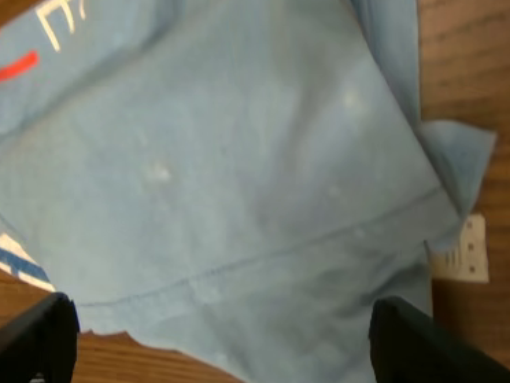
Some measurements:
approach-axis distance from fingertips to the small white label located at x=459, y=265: 7.3 cm
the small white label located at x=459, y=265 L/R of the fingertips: right
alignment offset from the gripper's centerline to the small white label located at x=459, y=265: 9.6 cm to the right; 4.4 cm down
